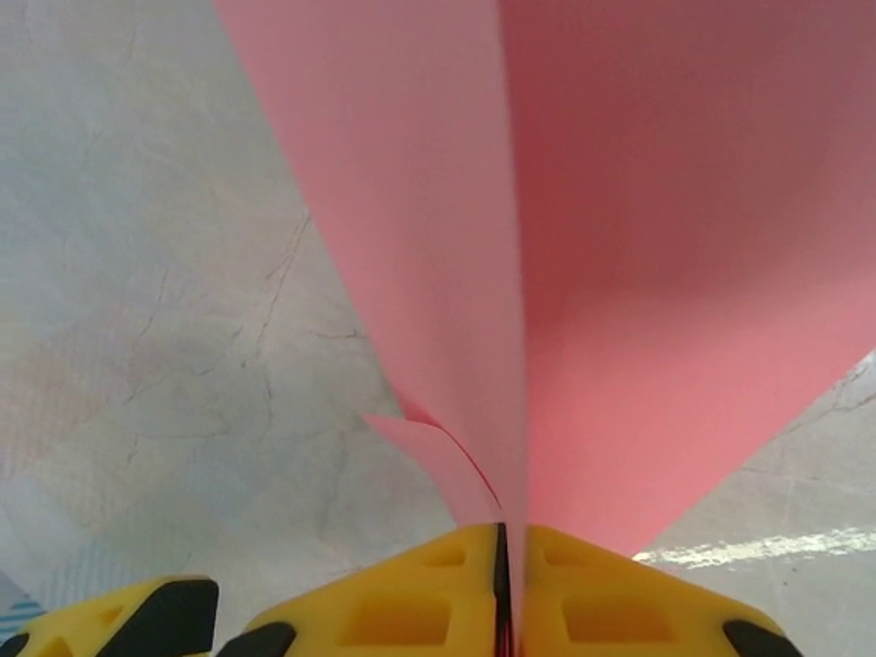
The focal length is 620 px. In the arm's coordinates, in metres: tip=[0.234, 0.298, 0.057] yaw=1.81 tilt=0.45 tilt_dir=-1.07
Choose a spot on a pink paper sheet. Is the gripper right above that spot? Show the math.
Pink paper sheet: at (642, 123)
Spot straight below the gripper: (599, 378)
Offset right in the image ≈ 0.004 m
Offset up in the image ≈ 0.053 m
Image right, in the arm's axes = (cos(yaw), sin(yaw)) = (cos(1.81), sin(1.81)) = (-0.237, 0.972)
Image up, in the arm's axes = (-sin(yaw), cos(yaw)) = (-0.972, -0.237)
Move = offset right × image right + offset up × image up = 0.004 × (-0.237, 0.972) + 0.053 × (-0.972, -0.237) = (-0.052, -0.009) m
Goal = tip + move = (0.234, 0.298) + (-0.052, -0.009) = (0.182, 0.289) m
Distance to move = √((-0.052)² + (-0.009)²) = 0.053 m
Lined up (within 0.02 m)? 0.053 ≥ 0.02, so no
